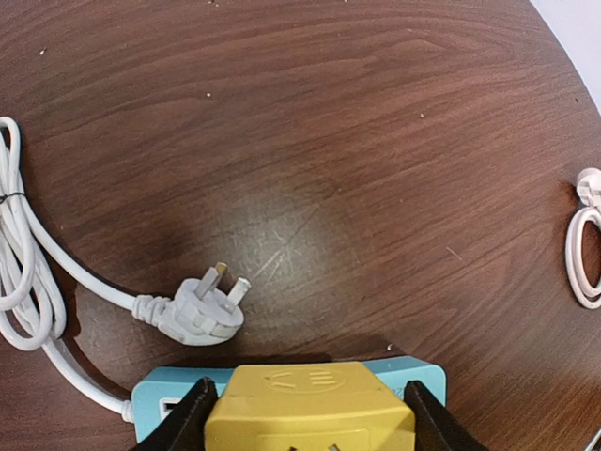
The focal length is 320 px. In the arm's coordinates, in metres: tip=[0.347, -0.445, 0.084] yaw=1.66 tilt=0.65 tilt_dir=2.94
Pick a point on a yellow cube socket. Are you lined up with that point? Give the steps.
Yellow cube socket: pixel (320, 406)
Where the gripper would land, going straight down: (312, 398)
Gap right in the image ≈ 0.000 m
Gap up in the image ≈ 0.002 m
Image right, in the arm's axes = (cos(yaw), sin(yaw)) = (cos(1.66), sin(1.66)) = (-0.089, 0.996)
Image up, in the arm's axes = (-sin(yaw), cos(yaw)) = (-0.996, -0.089)
Move = gap right · image right + gap up · image up = 0.000 · (-0.089, 0.996) + 0.002 · (-0.996, -0.089) = (-0.002, 0.000) m
New position = tip + move = (0.347, -0.445) + (-0.002, 0.000) = (0.345, -0.445) m
Length of the move = √((-0.002)² + 0.000²) = 0.002 m
Lined up (within 0.02 m)? 0.002 < 0.02, so yes
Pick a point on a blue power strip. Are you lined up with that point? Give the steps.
Blue power strip: pixel (165, 385)
Where the gripper would land, going straight down: (312, 398)
Gap right in the image ≈ -0.058 m
Gap up in the image ≈ -0.010 m, after correcting for the viewing angle (in raw pixels, the point is above the landing spot)
Image right, in the arm's axes = (cos(yaw), sin(yaw)) = (cos(1.66), sin(1.66)) = (-0.089, 0.996)
Image up, in the arm's axes = (-sin(yaw), cos(yaw)) = (-0.996, -0.089)
Move = gap right · image right + gap up · image up = -0.058 · (-0.089, 0.996) + (-0.010) · (-0.996, -0.089) = (0.015, -0.057) m
New position = tip + move = (0.347, -0.445) + (0.015, -0.057) = (0.362, -0.502) m
Length of the move = √(0.015² + (-0.057)²) = 0.059 m
Lined up (within 0.02 m)? 0.059 ≥ 0.02, so no
